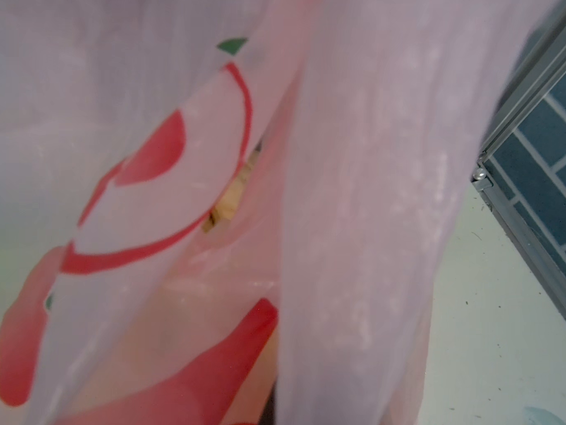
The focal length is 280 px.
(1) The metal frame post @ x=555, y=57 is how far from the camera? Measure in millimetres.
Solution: 209
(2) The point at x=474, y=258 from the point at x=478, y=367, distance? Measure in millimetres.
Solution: 81
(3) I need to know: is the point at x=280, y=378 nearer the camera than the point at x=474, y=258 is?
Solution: yes
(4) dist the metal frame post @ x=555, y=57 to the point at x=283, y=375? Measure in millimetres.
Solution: 299
